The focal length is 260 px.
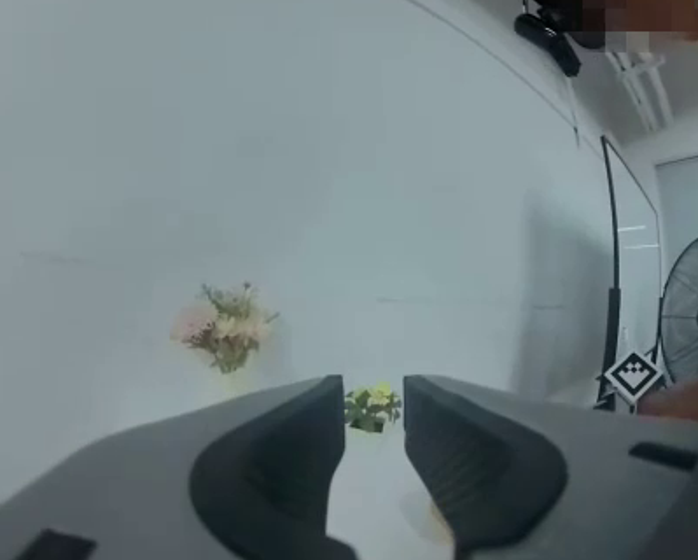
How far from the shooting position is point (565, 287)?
0.98 m

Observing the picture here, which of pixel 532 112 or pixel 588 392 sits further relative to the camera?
pixel 588 392

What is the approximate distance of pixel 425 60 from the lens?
0.67 meters

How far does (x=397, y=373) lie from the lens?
0.66 meters

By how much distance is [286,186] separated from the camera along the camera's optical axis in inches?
21.13

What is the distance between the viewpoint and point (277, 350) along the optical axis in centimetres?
54.6

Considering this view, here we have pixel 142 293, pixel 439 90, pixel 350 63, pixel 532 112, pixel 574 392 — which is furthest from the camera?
pixel 574 392

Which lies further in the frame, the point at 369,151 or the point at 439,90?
the point at 439,90

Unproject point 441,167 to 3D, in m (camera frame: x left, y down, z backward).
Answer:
(-0.273, -0.332, -0.691)

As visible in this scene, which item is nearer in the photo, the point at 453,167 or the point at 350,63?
the point at 350,63

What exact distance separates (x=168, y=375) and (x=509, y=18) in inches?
86.63

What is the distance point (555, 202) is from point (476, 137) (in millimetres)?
566

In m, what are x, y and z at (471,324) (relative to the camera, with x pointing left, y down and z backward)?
(-0.373, 0.145, -0.752)

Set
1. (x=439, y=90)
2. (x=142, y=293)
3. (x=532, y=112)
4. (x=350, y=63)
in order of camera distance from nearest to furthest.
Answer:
(x=142, y=293)
(x=350, y=63)
(x=439, y=90)
(x=532, y=112)

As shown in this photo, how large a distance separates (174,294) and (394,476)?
698 mm

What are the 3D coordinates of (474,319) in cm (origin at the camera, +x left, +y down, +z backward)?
(-38.8, 13.0, -75.7)

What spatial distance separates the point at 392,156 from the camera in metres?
0.63

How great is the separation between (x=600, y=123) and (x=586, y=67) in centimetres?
60.0

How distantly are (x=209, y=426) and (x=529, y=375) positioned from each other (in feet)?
3.84

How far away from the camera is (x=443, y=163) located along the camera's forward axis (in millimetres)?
693

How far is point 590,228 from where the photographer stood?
1110 mm

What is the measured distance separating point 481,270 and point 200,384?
806 millimetres

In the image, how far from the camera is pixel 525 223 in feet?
2.79
